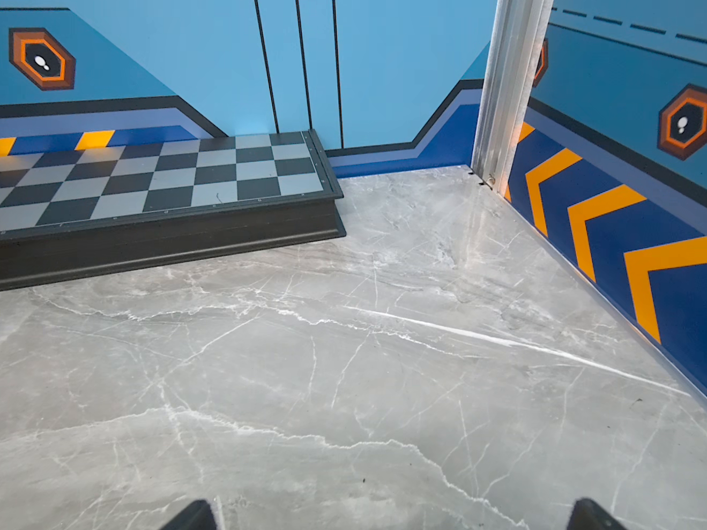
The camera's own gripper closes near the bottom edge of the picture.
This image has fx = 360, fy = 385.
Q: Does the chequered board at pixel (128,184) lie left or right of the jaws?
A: I'd say left.
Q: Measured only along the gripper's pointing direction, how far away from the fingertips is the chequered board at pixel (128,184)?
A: 0.268 meters from the fingertips.
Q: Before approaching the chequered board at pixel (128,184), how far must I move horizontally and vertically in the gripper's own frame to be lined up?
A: You'd move 0.224 meters left and 0.038 meters up.
